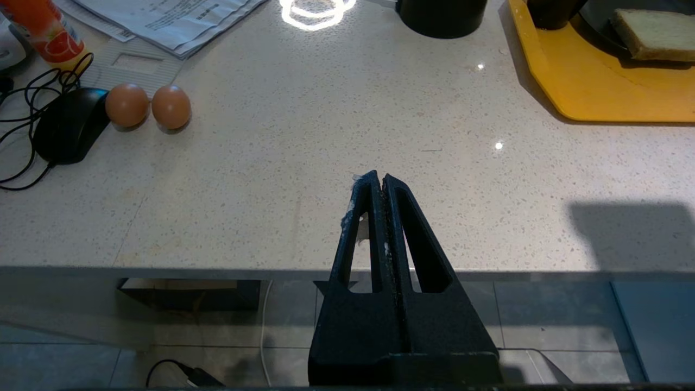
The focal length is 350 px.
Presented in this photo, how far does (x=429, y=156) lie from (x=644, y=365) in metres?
1.112

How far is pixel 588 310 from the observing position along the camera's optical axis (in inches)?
45.46

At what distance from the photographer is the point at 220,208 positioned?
15.56 inches

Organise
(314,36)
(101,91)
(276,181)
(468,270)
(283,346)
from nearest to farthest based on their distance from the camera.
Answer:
1. (468,270)
2. (276,181)
3. (101,91)
4. (314,36)
5. (283,346)

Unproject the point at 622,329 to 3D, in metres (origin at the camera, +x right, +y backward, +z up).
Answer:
(0.891, -1.121, -0.419)

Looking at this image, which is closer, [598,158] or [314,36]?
[598,158]

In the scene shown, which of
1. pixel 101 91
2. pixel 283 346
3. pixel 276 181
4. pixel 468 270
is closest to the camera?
pixel 468 270

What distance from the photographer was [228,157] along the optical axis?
42.8cm

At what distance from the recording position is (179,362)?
104.3 centimetres

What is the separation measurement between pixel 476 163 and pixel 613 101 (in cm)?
23.8

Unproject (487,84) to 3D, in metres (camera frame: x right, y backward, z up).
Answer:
(0.197, -0.491, 0.165)

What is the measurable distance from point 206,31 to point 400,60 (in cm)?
30.4

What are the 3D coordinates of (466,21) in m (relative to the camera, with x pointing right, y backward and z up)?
(0.174, -0.513, 0.266)

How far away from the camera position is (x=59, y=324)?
2.450 feet

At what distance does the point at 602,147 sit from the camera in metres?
0.440

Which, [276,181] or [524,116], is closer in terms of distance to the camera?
[276,181]

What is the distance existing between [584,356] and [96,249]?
1.308 meters

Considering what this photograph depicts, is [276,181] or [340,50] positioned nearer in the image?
[276,181]

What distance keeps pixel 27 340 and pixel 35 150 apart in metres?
1.025

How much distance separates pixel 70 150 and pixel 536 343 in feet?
4.168

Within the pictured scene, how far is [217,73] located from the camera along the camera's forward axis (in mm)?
500

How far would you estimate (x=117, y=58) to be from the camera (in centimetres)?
51.1

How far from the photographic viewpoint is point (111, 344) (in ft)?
2.988
